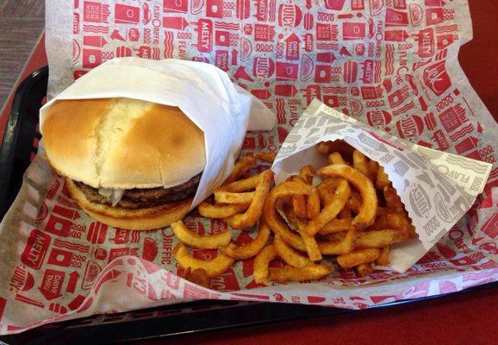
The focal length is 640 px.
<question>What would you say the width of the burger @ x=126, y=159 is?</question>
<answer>11.4 centimeters.</answer>
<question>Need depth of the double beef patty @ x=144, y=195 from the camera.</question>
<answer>44.5 centimeters.</answer>
